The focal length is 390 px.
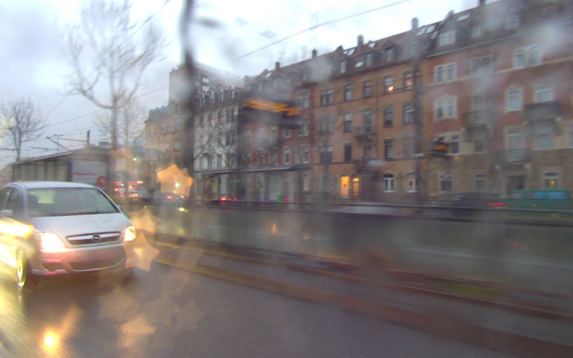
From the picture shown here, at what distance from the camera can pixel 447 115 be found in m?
37.0

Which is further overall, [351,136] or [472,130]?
[351,136]

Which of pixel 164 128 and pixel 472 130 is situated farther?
pixel 164 128

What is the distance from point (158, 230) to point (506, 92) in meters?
33.7

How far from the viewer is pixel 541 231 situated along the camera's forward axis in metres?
11.7

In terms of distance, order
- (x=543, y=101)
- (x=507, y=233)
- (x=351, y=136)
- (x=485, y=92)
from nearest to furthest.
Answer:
(x=507, y=233) → (x=543, y=101) → (x=485, y=92) → (x=351, y=136)

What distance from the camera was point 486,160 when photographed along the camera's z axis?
3426cm

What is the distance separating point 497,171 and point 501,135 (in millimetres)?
3055

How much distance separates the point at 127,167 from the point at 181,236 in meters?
32.3

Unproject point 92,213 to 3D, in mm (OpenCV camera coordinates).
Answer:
(-3402, 591, 7086)

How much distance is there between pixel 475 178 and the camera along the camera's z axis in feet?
115

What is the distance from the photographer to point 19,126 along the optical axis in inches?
918

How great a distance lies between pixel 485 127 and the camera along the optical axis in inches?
1353

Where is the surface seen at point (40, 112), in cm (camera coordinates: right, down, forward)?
(-1388, -367, 2298)

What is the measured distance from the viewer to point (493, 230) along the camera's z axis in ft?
41.7

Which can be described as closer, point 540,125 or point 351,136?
point 540,125

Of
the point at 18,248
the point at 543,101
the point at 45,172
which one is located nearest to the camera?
the point at 18,248

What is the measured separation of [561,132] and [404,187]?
14.6m

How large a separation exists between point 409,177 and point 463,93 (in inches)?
374

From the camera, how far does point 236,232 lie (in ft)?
26.1

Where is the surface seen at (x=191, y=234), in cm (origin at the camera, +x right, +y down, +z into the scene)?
(-210, 121, 881)

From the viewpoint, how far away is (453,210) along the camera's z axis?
16163 millimetres

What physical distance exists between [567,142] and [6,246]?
35.9 meters
